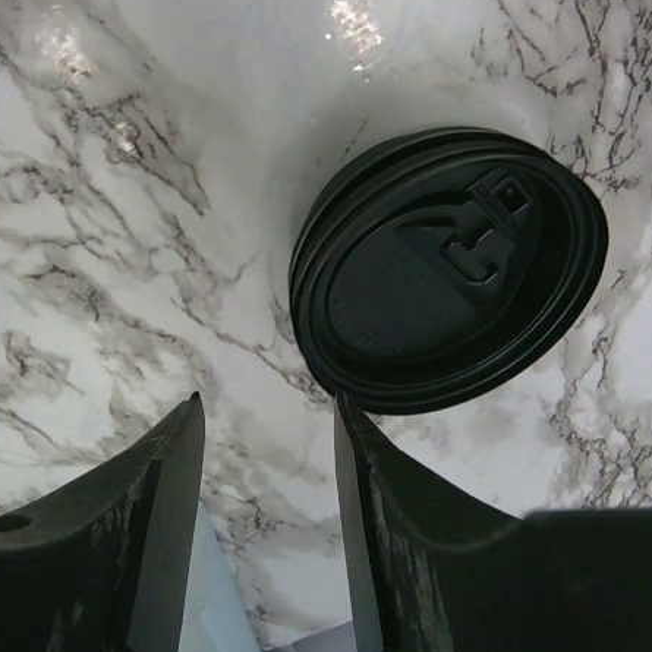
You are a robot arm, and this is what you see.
Please work out how wide the black lid at (452, 251) is.
A) 19 cm
B) 9 cm
B
